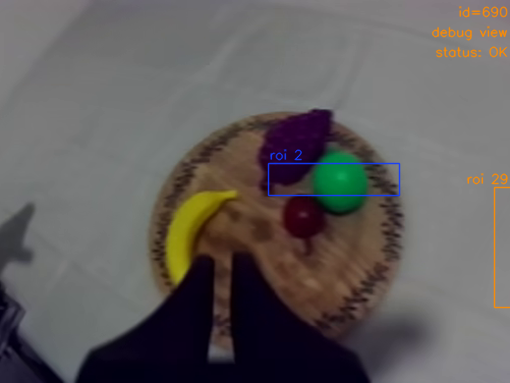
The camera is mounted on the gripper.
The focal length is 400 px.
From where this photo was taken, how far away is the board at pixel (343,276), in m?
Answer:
0.411 m
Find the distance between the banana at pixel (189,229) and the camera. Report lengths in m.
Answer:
0.446 m
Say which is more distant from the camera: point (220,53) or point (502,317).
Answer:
Point (220,53)
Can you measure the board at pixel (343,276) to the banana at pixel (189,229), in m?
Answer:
0.181 m
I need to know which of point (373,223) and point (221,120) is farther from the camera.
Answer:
Point (221,120)
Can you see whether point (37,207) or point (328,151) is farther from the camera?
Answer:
Point (37,207)
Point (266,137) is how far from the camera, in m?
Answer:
0.464 m
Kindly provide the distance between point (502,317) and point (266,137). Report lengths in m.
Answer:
0.342 m
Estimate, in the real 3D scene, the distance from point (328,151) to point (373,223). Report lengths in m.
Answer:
0.107 m
